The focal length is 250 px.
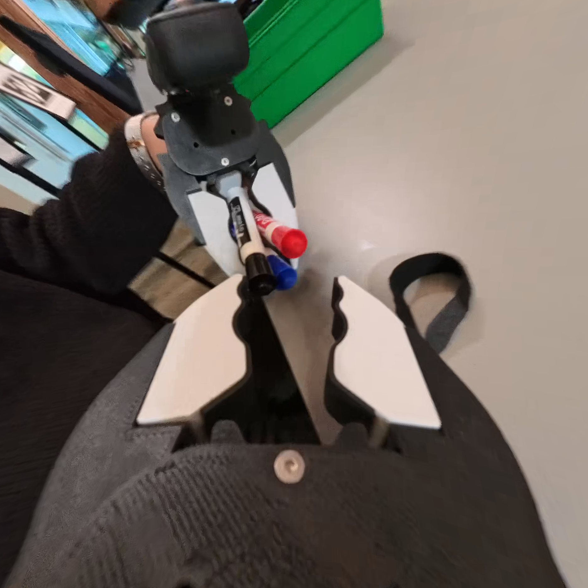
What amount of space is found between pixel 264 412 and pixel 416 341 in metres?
0.238

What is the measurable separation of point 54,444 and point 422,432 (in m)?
0.262

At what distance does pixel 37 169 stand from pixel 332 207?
202.51 inches

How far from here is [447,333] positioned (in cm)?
14.8

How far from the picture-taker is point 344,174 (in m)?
0.273

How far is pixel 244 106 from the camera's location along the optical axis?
0.194m

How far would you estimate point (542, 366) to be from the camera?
0.124 meters

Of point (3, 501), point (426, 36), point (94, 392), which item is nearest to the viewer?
point (3, 501)

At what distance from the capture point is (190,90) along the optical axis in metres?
0.124

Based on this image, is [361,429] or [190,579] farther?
[361,429]

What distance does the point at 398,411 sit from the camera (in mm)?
66

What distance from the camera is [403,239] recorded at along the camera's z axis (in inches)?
7.78

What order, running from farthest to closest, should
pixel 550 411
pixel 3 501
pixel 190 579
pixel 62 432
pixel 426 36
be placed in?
pixel 426 36, pixel 62 432, pixel 3 501, pixel 550 411, pixel 190 579

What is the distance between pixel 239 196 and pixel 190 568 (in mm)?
216

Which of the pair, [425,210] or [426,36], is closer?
[425,210]

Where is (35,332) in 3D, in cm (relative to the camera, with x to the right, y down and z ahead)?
(-24.6, 3.6, 23.8)

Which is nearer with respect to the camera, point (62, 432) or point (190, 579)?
point (190, 579)

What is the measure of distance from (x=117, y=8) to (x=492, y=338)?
85.9 centimetres

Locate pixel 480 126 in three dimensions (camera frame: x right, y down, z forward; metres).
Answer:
(0.155, -0.139, 0.210)

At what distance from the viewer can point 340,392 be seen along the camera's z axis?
0.071 meters

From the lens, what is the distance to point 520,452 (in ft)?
0.378

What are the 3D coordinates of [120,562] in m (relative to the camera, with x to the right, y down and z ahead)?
(-0.027, 0.041, 0.039)

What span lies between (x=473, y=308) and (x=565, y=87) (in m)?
0.189
